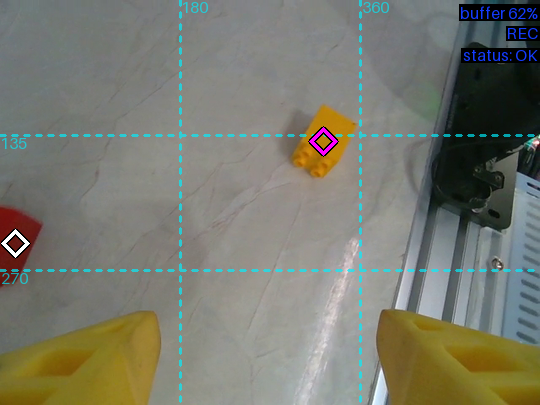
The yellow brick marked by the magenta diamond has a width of 3.2 cm.
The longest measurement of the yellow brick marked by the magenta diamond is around 4.9 cm.
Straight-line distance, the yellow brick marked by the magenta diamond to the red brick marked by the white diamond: 20.9 cm.
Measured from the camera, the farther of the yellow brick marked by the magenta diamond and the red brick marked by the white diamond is the yellow brick.
